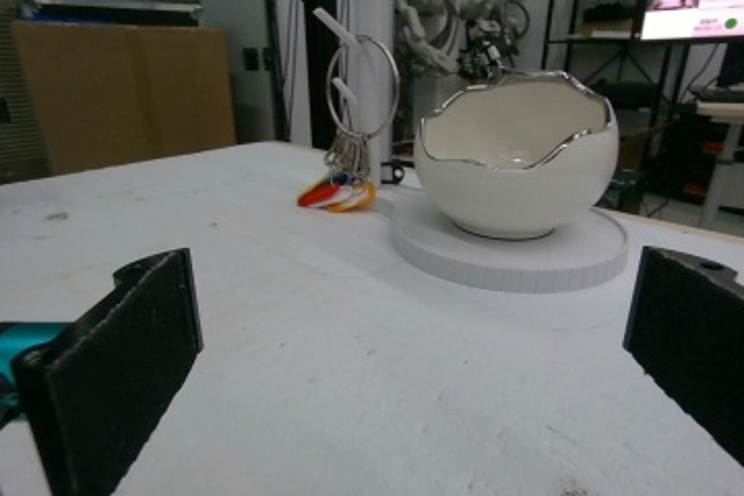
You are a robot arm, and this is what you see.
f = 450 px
> Please report the distance between the lens and the white egg-shaped bowl at 517,143.
~35 cm
> Give me the width of the white egg-shaped bowl at 517,143, please.
~12 cm
